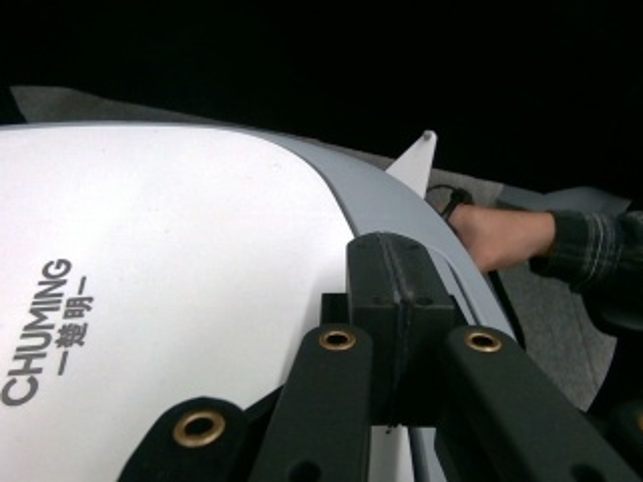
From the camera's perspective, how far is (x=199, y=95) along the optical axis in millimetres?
1503

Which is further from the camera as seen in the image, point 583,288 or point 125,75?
point 125,75

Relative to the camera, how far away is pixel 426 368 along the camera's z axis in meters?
0.079

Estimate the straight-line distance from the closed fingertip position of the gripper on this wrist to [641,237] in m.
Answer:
0.387

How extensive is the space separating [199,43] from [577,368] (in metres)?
1.469

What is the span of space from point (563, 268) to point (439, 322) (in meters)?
0.381

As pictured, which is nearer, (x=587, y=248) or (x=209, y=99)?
(x=587, y=248)

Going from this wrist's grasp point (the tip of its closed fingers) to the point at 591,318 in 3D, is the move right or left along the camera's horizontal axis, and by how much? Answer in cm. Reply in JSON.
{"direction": "right", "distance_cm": 25.5}

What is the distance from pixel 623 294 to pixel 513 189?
112.3 centimetres

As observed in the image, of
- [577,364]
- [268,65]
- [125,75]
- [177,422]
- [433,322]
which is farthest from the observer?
[125,75]

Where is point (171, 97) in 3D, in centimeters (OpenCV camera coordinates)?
(-51.9, -50.1, 154.4)

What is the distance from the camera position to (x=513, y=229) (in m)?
0.400

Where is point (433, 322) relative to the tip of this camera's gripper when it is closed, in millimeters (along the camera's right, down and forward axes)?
(5, 7, -36)

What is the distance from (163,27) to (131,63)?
0.692ft

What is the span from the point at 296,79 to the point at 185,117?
1.634 ft

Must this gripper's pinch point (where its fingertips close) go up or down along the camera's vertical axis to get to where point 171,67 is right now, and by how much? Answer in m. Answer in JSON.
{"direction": "up", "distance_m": 0.580}

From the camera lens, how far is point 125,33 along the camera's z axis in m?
1.412

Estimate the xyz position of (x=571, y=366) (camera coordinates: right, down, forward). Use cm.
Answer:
(70.1, 35.2, 117.9)

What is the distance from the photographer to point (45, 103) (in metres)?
1.706

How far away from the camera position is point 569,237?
38.8 centimetres

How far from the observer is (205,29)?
1.322 m

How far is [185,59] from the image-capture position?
1.418m

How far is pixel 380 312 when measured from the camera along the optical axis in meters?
0.078

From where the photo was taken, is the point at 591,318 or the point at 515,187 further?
the point at 515,187

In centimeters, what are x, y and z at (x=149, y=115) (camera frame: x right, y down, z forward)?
(-64.8, -47.6, 168.3)

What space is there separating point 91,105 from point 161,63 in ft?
1.479

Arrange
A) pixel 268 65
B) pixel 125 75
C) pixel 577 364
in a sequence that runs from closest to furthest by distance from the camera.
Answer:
pixel 577 364, pixel 268 65, pixel 125 75
